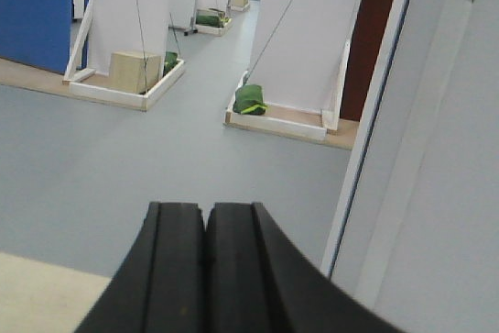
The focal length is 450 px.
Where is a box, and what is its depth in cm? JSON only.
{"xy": [127, 64], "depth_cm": 286.7}
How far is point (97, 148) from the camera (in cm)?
228.7
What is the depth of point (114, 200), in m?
1.861
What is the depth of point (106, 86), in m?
3.131
